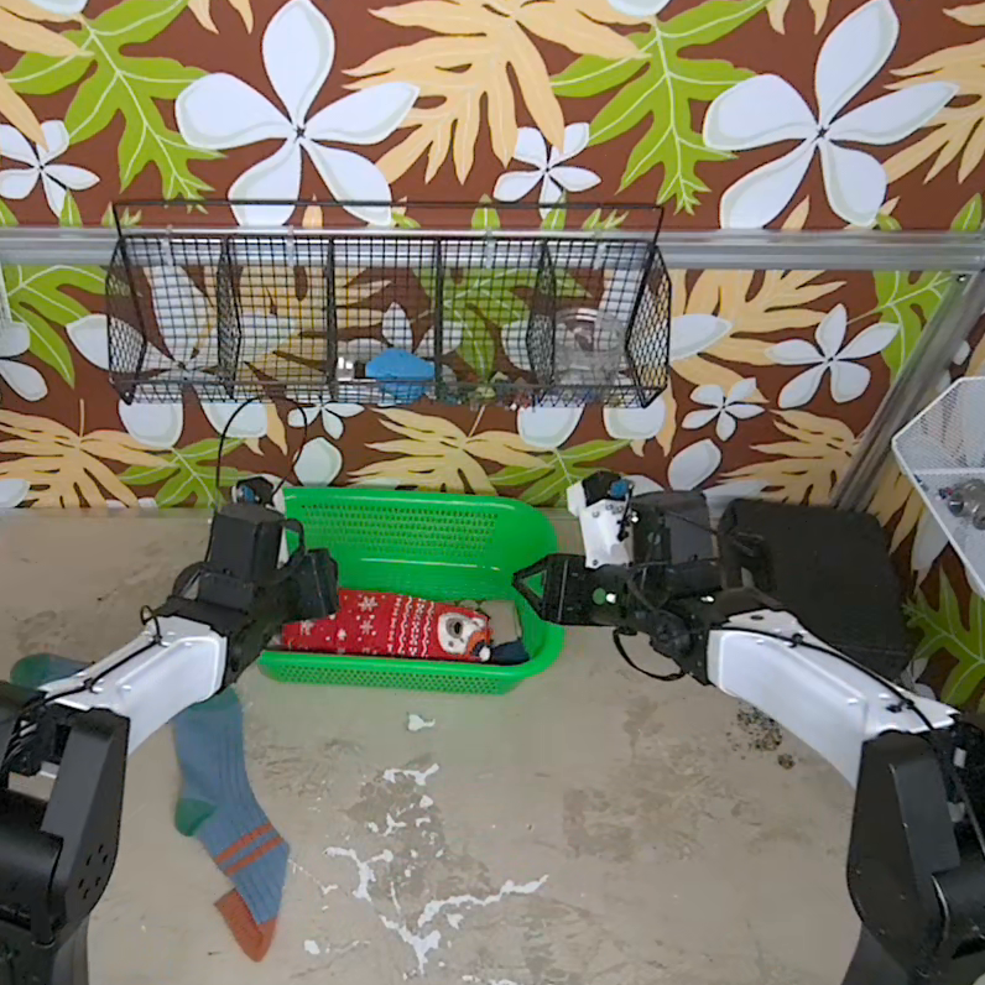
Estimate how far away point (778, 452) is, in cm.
119.3
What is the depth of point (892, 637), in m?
1.029
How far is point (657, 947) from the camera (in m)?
0.870
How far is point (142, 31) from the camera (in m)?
0.803
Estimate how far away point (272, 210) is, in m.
0.934
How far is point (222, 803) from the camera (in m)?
0.949
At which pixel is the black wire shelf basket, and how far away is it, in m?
(229, 302), 0.988 m
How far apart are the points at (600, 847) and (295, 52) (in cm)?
81.7
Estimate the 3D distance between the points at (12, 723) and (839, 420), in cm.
107.0
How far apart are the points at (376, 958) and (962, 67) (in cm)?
98.9
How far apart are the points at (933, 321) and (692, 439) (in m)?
0.288
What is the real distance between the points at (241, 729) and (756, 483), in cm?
77.0
